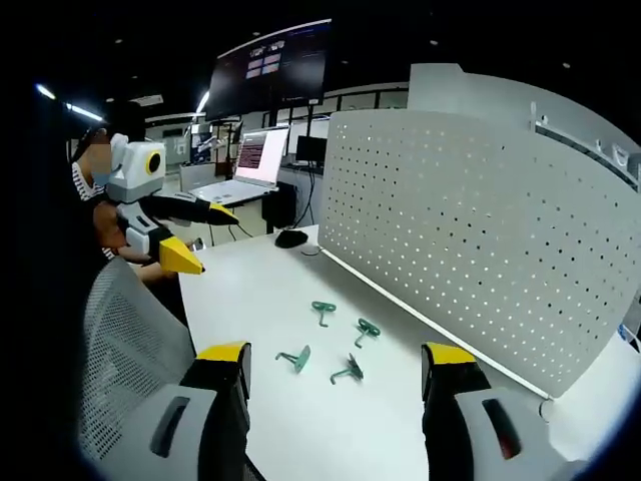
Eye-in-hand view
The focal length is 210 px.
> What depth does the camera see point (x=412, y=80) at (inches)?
It's 87.6 in away.
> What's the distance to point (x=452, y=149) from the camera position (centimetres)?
The camera is 26.5 cm from point (x=452, y=149).
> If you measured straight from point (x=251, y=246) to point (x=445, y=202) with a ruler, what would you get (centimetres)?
About 50.0 cm apart.
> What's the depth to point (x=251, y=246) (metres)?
That's 0.575 m.
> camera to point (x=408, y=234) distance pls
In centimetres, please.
The camera is 36.9 cm from point (x=408, y=234).
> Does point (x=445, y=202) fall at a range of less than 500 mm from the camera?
yes
